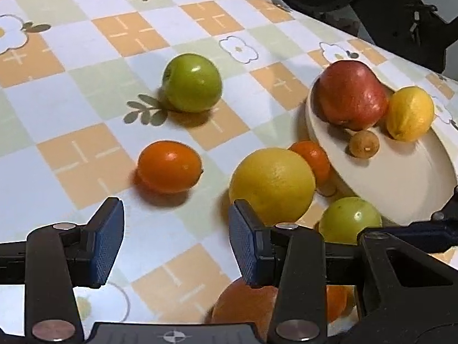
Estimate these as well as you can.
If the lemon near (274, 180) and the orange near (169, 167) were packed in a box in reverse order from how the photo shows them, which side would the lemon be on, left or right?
left
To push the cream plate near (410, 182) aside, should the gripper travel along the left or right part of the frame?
right
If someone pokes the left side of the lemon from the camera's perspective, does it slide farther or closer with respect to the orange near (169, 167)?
farther
